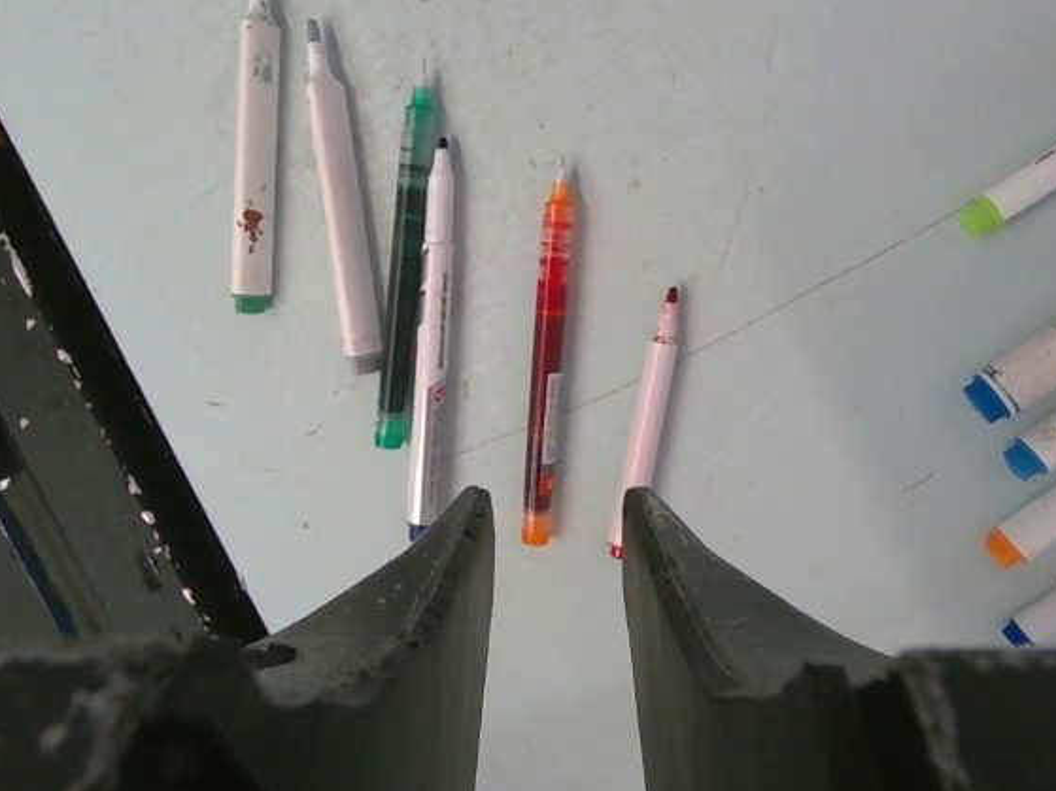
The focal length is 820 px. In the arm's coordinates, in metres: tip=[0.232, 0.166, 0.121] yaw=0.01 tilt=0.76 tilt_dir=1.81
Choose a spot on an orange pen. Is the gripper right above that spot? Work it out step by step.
Orange pen: pixel (560, 206)
Spot straight below the gripper: (632, 413)
Gap right in the picture ≈ -0.021 m
Gap up in the picture ≈ 0.063 m
Picture right, in the arm's axes = (cos(yaw), sin(yaw)) = (cos(0.01), sin(0.01)) = (1.000, 0.010)
Picture up, in the arm's axes = (-sin(yaw), cos(yaw)) = (-0.010, 1.000)
Move = gap right × picture right + gap up × picture up = -0.021 × (1.000, 0.010) + 0.063 × (-0.010, 1.000) = (-0.022, 0.063) m
New position = tip + move = (0.232, 0.166) + (-0.022, 0.063) = (0.210, 0.229) m
Distance to move = √((-0.022)² + 0.063²) = 0.067 m
Lined up (within 0.02 m)? 0.067 ≥ 0.02, so no
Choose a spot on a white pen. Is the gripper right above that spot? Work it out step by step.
White pen: pixel (431, 359)
Spot straight below the gripper: (632, 413)
Gap right in the picture ≈ -0.064 m
Gap up in the picture ≈ 0.016 m
Picture right, in the arm's axes = (cos(yaw), sin(yaw)) = (cos(0.01), sin(0.01)) = (1.000, 0.010)
Picture up, in the arm's axes = (-sin(yaw), cos(yaw)) = (-0.010, 1.000)
Move = gap right × picture right + gap up × picture up = -0.064 × (1.000, 0.010) + 0.016 × (-0.010, 1.000) = (-0.064, 0.015) m
New position = tip + move = (0.232, 0.166) + (-0.064, 0.015) = (0.168, 0.181) m
Distance to move = √((-0.064)² + 0.015²) = 0.066 m
Lined up (within 0.02 m)? 0.066 ≥ 0.02, so no
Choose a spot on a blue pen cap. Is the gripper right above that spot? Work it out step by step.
Blue pen cap: pixel (983, 395)
Spot straight below the gripper: (632, 413)
Gap right in the picture ≈ 0.100 m
Gap up in the picture ≈ 0.008 m
Picture right, in the arm's axes = (cos(yaw), sin(yaw)) = (cos(0.01), sin(0.01)) = (1.000, 0.010)
Picture up, in the arm's axes = (-sin(yaw), cos(yaw)) = (-0.010, 1.000)
Move = gap right × picture right + gap up × picture up = 0.100 × (1.000, 0.010) + 0.008 × (-0.010, 1.000) = (0.100, 0.009) m
New position = tip + move = (0.232, 0.166) + (0.100, 0.009) = (0.332, 0.175) m
Distance to move = √(0.100² + 0.009²) = 0.100 m
Lined up (within 0.02 m)? 0.100 ≥ 0.02, so no
